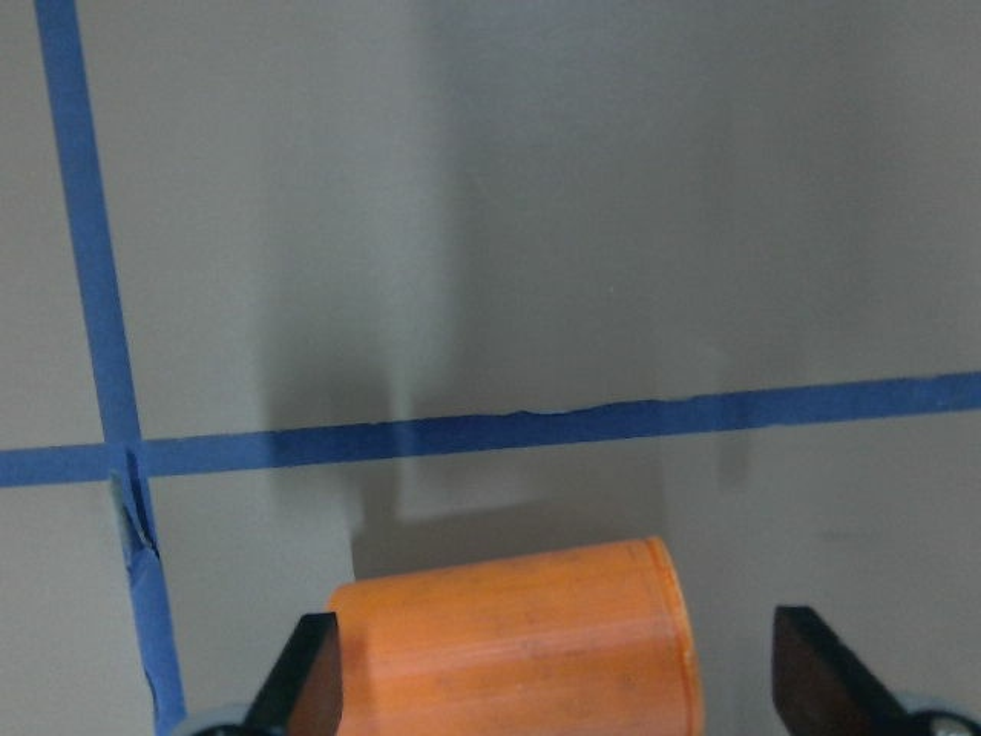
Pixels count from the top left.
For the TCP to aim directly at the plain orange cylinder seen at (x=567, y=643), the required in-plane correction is 4 mm to the right and 2 mm down.
